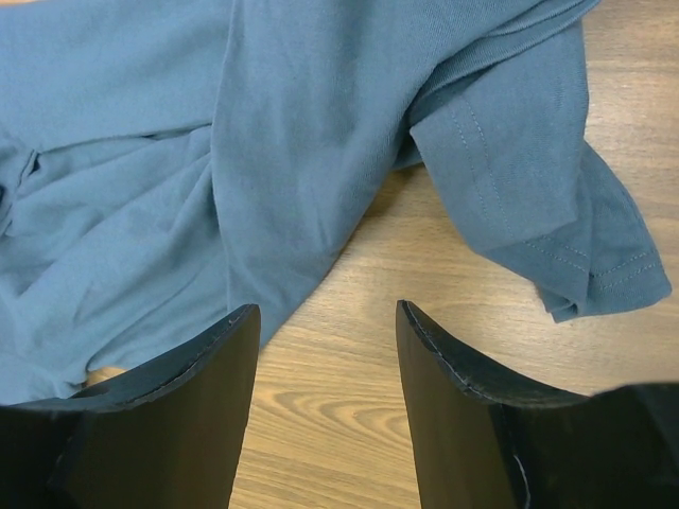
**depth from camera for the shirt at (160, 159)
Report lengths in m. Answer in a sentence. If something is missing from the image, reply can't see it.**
The camera is separated from the shirt at (160, 159) by 0.240 meters.

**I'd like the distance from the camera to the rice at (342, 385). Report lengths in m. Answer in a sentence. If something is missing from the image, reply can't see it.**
can't see it

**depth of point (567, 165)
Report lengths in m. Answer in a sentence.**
The camera's distance to point (567, 165) comes out to 0.159 meters.

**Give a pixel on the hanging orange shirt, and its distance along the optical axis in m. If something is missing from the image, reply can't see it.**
can't see it

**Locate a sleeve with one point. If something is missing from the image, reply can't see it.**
(530, 203)

